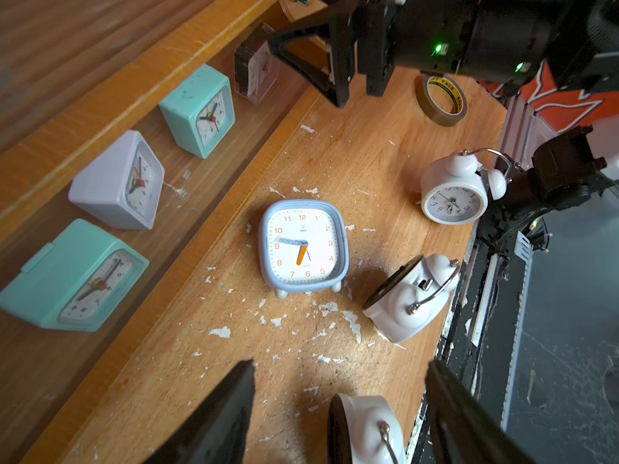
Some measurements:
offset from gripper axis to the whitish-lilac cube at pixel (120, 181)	6.0 inches to the left, 1.2 inches up
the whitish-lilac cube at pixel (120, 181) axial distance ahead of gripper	4.5 inches
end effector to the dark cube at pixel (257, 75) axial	10.7 inches
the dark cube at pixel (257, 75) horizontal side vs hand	left
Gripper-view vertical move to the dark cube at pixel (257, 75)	up
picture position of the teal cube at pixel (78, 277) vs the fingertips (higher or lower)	higher
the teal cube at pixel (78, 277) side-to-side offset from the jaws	6.3 inches to the left
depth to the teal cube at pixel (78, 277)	6.3 inches
